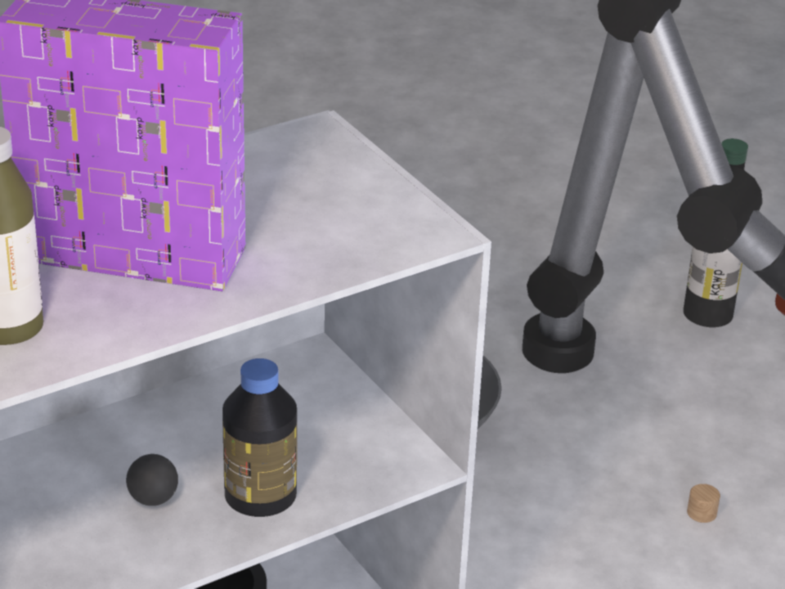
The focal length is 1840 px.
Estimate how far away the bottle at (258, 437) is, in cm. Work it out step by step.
Real size ≈ 5.9 cm
Edge pixels: (223, 437), (296, 437)
Size in the image = 296 - 223 = 73 px
Depth = focal length × real size / size in the image = 1840 × 5.9 / 73 = 148.7 cm
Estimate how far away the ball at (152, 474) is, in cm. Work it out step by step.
Real size ≈ 4.2 cm
Edge pixels: (152, 454), (152, 505)
Size in the image = 505 - 454 = 51 px
Depth = focal length × real size / size in the image = 1840 × 4.2 / 51 = 151.5 cm
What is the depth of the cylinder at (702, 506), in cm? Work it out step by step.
Real size ≈ 3.9 cm
Edge pixels: (700, 522), (706, 484)
Size in the image = √((706 - 700)² + (522 - 484)²) = 38 px
Depth = focal length × real size / size in the image = 1840 × 3.9 / 38 = 188.8 cm
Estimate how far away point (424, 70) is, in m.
2.689
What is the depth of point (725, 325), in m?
2.182
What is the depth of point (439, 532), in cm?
164.3
